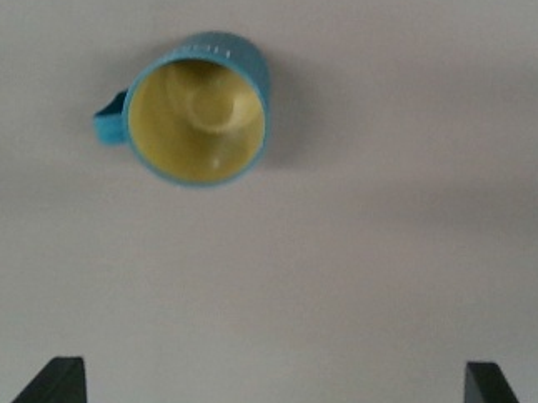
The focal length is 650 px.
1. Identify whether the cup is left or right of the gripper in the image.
left
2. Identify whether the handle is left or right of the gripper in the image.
left
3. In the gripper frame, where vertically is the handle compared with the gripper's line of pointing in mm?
40 up
